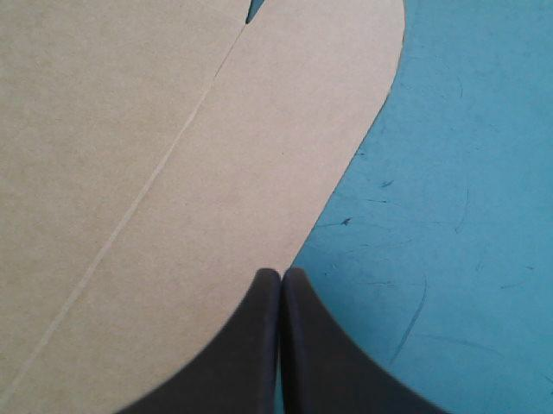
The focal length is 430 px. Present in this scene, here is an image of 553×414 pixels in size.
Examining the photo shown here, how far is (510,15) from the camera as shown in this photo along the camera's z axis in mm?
265

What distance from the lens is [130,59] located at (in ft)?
0.900

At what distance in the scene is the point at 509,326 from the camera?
0.232m

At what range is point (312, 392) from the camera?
64 mm

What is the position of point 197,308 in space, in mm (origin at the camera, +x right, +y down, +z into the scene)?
(-44, 69, 241)

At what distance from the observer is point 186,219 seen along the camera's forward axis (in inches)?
9.93

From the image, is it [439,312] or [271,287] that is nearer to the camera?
[271,287]

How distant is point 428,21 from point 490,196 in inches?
4.51

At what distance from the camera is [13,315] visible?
246 mm

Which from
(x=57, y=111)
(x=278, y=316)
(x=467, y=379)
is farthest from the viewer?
(x=57, y=111)

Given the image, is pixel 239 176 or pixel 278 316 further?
pixel 239 176

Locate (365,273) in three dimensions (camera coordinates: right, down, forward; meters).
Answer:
(0.051, 0.049, 0.243)

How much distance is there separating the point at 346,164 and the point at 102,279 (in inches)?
6.17

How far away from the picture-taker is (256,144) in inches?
10.21

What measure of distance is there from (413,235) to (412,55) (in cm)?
11.1

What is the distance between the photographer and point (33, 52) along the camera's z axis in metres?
0.279

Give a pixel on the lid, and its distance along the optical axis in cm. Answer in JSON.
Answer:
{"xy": [467, 216], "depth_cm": 24.5}

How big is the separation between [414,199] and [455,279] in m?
0.049
